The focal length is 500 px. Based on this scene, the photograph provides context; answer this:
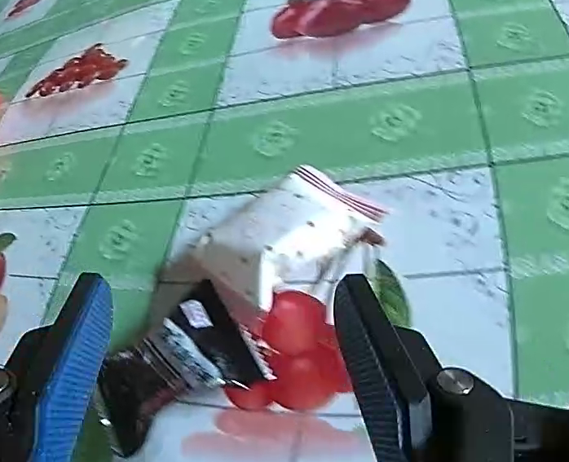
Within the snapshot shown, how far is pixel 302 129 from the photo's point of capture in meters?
0.232

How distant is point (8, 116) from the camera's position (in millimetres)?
337

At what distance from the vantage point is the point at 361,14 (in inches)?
10.63

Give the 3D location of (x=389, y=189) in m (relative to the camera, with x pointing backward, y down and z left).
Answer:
(-0.196, -0.016, -0.041)

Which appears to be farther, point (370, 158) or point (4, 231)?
point (4, 231)

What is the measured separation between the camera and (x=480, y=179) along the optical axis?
7.26 inches

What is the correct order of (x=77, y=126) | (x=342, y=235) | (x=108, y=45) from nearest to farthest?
(x=342, y=235) < (x=77, y=126) < (x=108, y=45)

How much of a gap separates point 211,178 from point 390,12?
140mm

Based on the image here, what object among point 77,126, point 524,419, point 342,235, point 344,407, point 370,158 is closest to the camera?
point 524,419

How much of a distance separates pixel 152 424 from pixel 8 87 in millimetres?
332

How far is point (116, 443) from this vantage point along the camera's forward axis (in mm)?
162

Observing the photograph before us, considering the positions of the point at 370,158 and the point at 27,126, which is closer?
the point at 370,158

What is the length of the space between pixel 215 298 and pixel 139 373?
1.54 inches

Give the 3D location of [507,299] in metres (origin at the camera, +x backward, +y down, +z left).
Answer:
(-0.156, 0.025, -0.074)

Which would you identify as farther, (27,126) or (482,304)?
(27,126)

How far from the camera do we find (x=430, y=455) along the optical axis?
0.240ft

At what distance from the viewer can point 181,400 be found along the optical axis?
0.564 ft

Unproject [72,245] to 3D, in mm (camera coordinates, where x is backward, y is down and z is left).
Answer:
(-234, 9, 104)

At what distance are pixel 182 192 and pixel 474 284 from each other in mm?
137

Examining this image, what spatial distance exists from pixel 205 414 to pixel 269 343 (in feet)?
0.111

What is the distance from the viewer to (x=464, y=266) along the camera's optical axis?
0.550 ft

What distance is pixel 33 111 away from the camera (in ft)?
1.071

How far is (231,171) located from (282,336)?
0.290 ft
